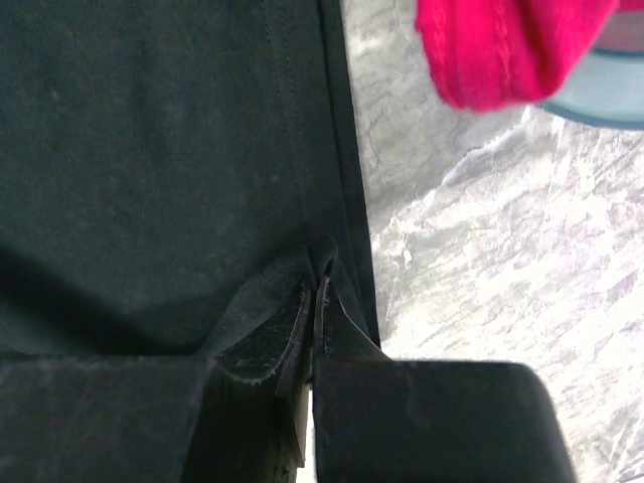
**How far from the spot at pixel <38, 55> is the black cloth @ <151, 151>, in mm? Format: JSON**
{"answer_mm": 45}

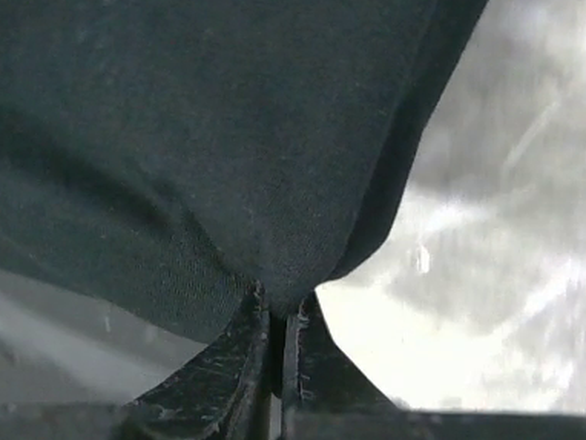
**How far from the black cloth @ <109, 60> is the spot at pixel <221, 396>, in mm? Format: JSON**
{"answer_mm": 182}

